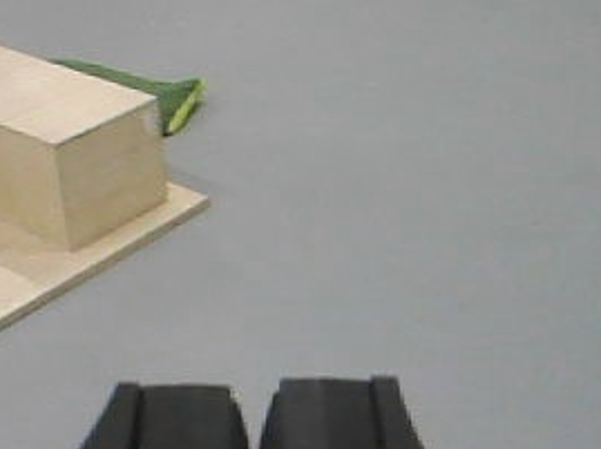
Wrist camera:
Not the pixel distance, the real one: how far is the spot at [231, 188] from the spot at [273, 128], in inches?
10.7 inches
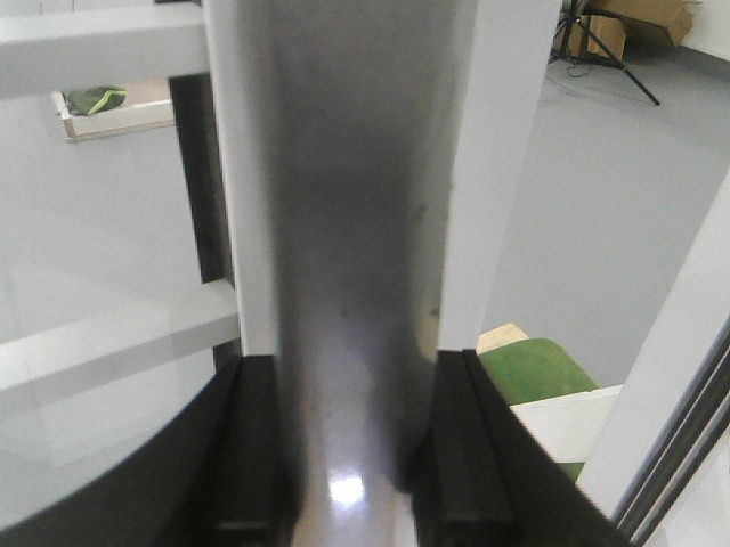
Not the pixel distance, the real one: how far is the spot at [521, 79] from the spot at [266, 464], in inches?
6.8 inches
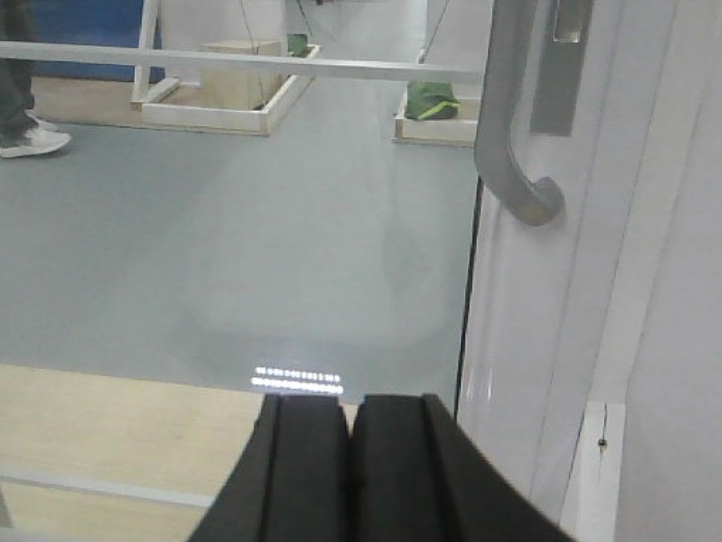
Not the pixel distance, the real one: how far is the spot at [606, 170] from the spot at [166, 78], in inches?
12.6 inches
